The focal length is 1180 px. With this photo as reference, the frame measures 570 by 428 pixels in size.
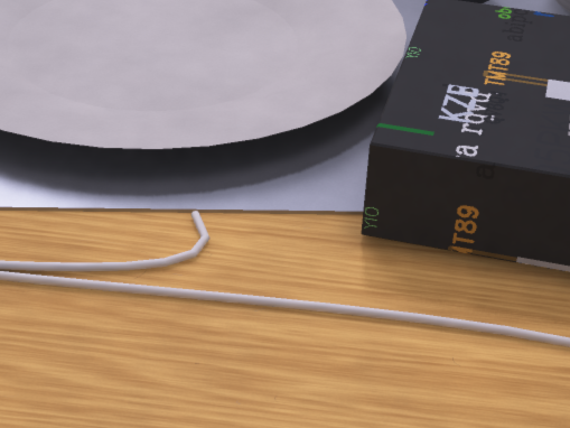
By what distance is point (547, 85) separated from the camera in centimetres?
49.7

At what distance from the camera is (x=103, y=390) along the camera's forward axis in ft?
1.305

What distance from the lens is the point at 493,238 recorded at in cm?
46.1

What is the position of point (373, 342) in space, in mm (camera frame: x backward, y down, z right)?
(-424, 46, 32)

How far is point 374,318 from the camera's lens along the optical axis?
435 millimetres

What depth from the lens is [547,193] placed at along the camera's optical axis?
444mm

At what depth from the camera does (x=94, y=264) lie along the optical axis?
1.477ft

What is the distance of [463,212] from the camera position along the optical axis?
458mm

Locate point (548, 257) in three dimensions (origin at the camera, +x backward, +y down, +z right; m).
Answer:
(-0.459, 0.017, 0.102)

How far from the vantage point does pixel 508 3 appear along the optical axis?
0.672m

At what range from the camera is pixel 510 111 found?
0.477m
